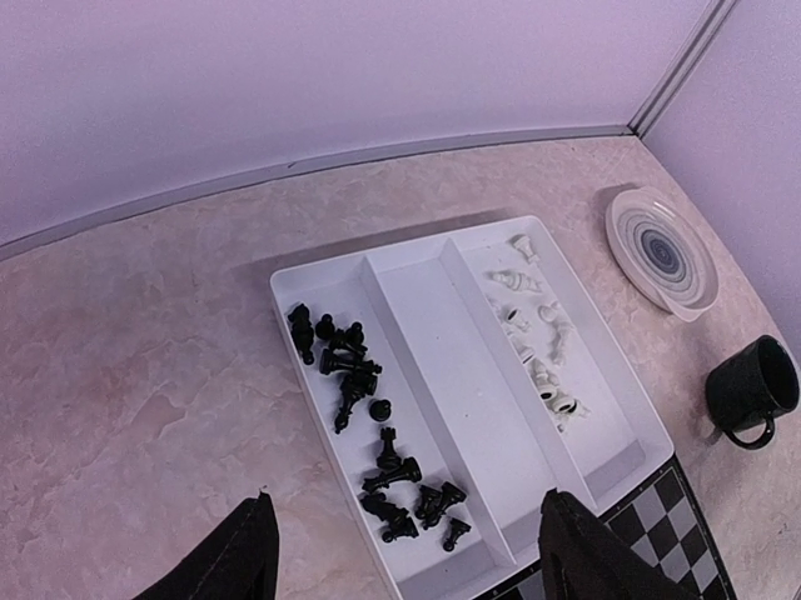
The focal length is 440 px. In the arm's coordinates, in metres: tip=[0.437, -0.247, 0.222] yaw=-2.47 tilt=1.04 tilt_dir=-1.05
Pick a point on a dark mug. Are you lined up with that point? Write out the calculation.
Dark mug: at (752, 388)
Where the gripper would land if it went straight down: (332, 541)
Error right in the image ≈ 0.395 m
Error up in the image ≈ 0.096 m
Image right, in the arm's axes = (cos(yaw), sin(yaw)) = (cos(-2.47), sin(-2.47)) = (-0.783, -0.622)
Image up, in the arm's axes = (-sin(yaw), cos(yaw)) = (0.622, -0.783)
Move = error right × image right + error up × image up = 0.395 × (-0.783, -0.622) + 0.096 × (0.622, -0.783) = (-0.250, -0.321) m
Goal = tip + move = (0.437, -0.247) + (-0.250, -0.321) = (0.187, -0.568) m
Distance to move = √((-0.250)² + (-0.321)²) = 0.407 m
Lined up (within 0.02 m)? 0.407 ≥ 0.02, so no
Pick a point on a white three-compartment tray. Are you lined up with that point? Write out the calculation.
White three-compartment tray: at (471, 418)
Where the gripper would land if it went straight down: (332, 541)
Error right in the image ≈ 0.104 m
Error up in the image ≈ 0.095 m
Image right, in the arm's axes = (cos(yaw), sin(yaw)) = (cos(-2.47), sin(-2.47)) = (-0.783, -0.622)
Image up, in the arm's axes = (-sin(yaw), cos(yaw)) = (0.622, -0.783)
Move = error right × image right + error up × image up = 0.104 × (-0.783, -0.622) + 0.095 × (0.622, -0.783) = (-0.022, -0.139) m
Goal = tip + move = (0.437, -0.247) + (-0.022, -0.139) = (0.415, -0.386) m
Distance to move = √((-0.022)² + (-0.139)²) = 0.141 m
Lined up (within 0.02 m)? 0.141 ≥ 0.02, so no
